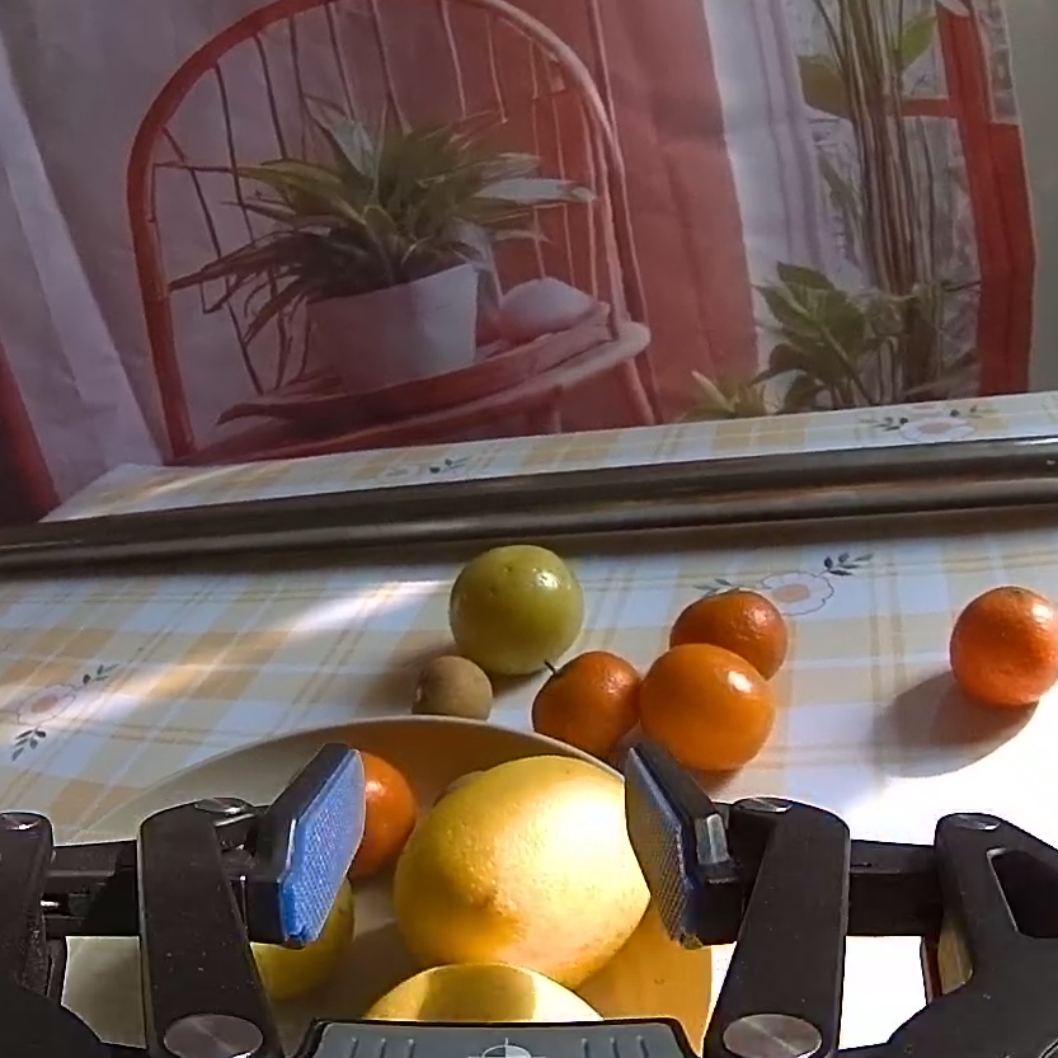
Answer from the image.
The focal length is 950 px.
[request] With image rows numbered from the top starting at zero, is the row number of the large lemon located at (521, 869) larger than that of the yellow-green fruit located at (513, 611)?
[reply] Yes
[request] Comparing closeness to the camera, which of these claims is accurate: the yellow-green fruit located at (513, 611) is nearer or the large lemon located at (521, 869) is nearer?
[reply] The large lemon is nearer
